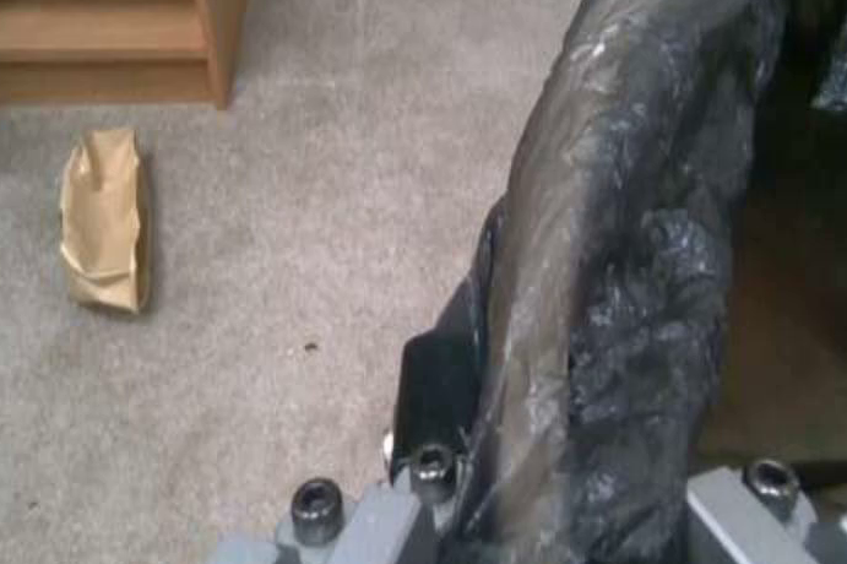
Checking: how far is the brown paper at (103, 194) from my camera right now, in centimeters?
Estimated at 68.9 centimeters.
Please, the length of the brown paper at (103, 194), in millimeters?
That's around 193 millimeters.
